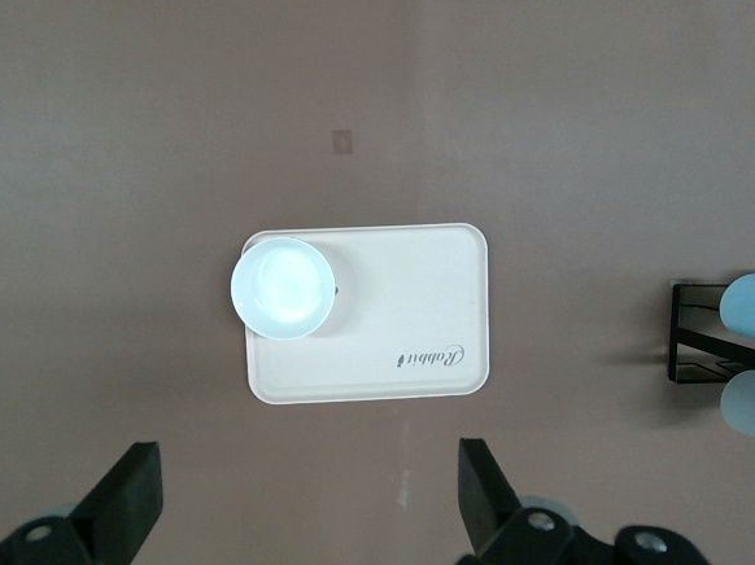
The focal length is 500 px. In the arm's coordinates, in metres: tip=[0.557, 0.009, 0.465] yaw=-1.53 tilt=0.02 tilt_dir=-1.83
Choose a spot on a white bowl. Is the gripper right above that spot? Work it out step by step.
White bowl: pixel (283, 287)
Spot straight below the gripper: (328, 280)
Offset right in the picture ≈ -0.055 m
Offset up in the picture ≈ -0.011 m
Picture right, in the arm's axes = (cos(yaw), sin(yaw)) = (cos(-1.53), sin(-1.53)) = (0.041, -0.999)
Picture up, in the arm's axes = (-sin(yaw), cos(yaw)) = (0.999, 0.041)
Move = offset right * picture right + offset up * picture up = -0.055 * (0.041, -0.999) + (-0.011) * (0.999, 0.041) = (-0.013, 0.054) m
Target = tip + move = (0.557, 0.009) + (-0.013, 0.054) = (0.544, 0.063) m
Distance to move = sqrt((-0.013)^2 + 0.054^2) = 0.056 m
Lined up (within 0.02 m)? 0.056 >= 0.02, so no
